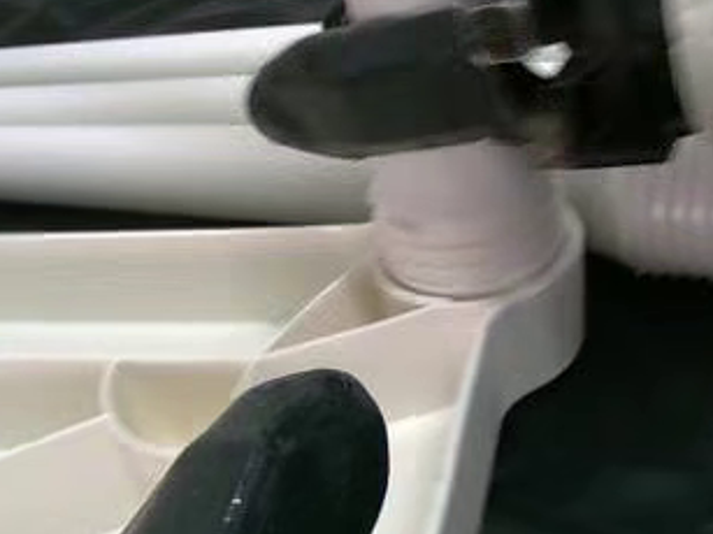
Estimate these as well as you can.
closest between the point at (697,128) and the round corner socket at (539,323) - The point at (697,128).
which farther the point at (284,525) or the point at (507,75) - The point at (507,75).
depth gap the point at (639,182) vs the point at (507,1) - 8.9cm.
